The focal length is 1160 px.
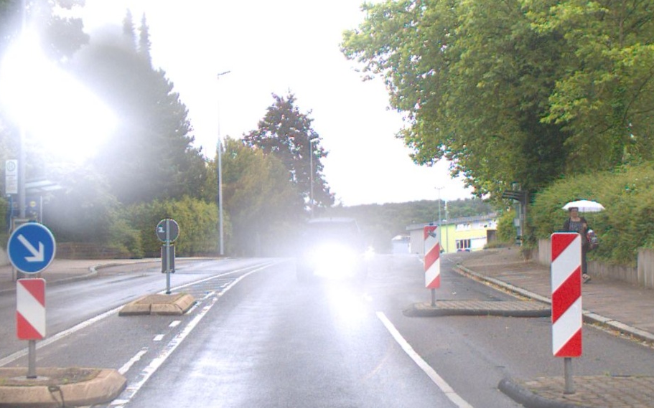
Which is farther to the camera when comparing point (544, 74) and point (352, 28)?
point (352, 28)

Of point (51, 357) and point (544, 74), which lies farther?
point (544, 74)

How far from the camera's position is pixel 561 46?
37.7 meters

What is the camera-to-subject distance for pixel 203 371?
38.2 feet

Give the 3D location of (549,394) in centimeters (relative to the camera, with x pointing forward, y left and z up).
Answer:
(975, -186, -152)

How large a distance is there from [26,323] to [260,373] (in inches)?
106

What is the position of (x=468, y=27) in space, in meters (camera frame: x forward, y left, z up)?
(35.58, -4.31, 5.13)

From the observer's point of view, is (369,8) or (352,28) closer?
(369,8)

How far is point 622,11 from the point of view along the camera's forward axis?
37.7 metres

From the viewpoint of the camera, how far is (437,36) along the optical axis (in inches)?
1533

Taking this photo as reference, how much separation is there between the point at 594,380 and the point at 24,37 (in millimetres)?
22212

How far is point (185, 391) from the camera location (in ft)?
33.8

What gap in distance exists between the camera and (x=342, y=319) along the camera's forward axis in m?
17.9

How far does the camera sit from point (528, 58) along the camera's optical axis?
3741cm

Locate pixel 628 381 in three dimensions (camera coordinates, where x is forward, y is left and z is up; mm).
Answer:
(9812, -2524, -1420)

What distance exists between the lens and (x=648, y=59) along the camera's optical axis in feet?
99.1

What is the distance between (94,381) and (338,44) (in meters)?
36.1

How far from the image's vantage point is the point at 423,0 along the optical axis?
1617 inches

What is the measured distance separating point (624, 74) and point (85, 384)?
25.2 metres

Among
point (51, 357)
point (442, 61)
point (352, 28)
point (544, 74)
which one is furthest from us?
point (352, 28)

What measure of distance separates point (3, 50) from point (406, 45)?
44.3ft

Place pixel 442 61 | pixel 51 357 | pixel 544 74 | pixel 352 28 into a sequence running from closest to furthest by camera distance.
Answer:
pixel 51 357
pixel 544 74
pixel 442 61
pixel 352 28

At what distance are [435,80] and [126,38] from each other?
31124 mm
